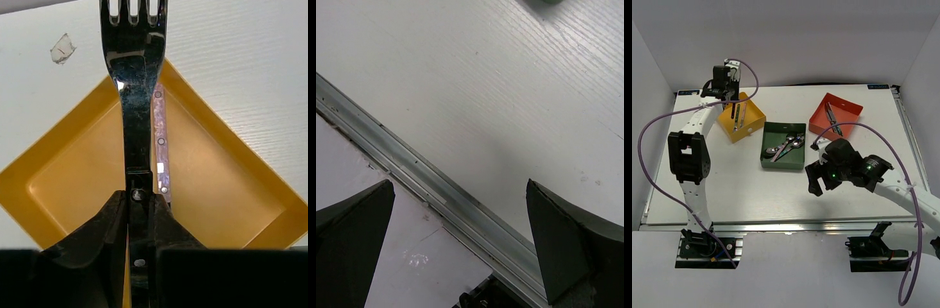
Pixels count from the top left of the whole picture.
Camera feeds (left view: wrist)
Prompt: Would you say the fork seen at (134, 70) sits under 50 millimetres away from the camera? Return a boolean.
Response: false

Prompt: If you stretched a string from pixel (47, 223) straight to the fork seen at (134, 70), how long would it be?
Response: ~212 millimetres

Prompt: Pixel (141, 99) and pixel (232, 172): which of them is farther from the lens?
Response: Pixel (232, 172).

